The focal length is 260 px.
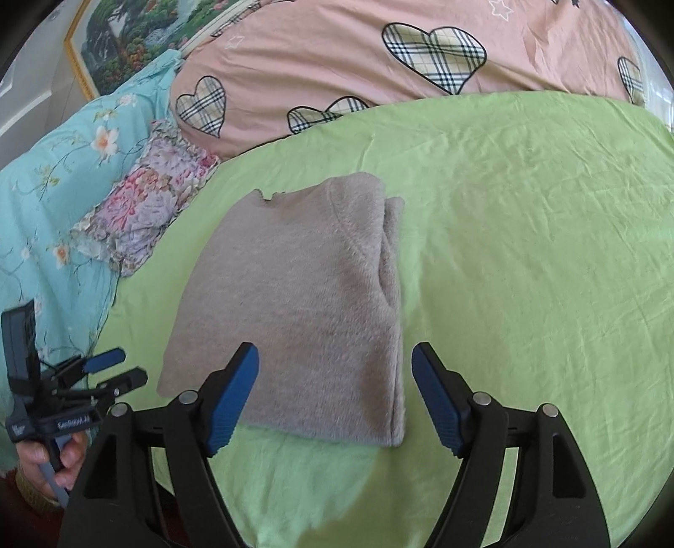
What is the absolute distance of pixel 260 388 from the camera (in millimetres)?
169

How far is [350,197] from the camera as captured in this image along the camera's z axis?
0.26 m

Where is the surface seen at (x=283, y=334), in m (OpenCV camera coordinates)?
(-0.038, 0.042, 0.188)

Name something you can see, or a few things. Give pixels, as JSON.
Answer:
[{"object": "turquoise flowered quilt", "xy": [55, 177]}]

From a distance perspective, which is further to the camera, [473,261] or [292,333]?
[473,261]

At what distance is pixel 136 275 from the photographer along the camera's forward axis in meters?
0.49

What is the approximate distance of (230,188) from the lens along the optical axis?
534 millimetres

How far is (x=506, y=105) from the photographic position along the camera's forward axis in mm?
335

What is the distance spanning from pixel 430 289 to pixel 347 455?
0.16m

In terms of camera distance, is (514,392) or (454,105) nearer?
(514,392)

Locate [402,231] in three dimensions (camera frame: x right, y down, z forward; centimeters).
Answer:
(7.9, -5.4, 28.9)

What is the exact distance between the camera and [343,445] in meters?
0.16

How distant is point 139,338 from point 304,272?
13.60 inches

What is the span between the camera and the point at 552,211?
0.20 meters

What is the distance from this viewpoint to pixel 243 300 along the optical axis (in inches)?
8.26

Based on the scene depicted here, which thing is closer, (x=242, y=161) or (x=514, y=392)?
(x=514, y=392)

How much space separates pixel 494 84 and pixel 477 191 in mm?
344

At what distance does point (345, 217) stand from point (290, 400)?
16.8cm
